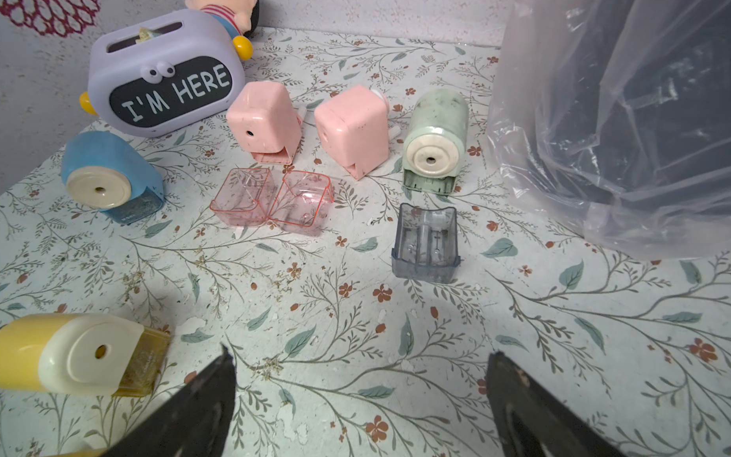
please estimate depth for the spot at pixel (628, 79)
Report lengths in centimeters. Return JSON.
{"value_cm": 15.6}
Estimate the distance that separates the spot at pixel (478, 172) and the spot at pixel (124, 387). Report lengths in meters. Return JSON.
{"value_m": 0.382}
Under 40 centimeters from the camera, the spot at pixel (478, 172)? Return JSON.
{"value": true}
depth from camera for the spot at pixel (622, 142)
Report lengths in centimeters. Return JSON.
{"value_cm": 17.5}
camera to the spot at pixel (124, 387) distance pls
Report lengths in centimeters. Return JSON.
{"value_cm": 20.7}
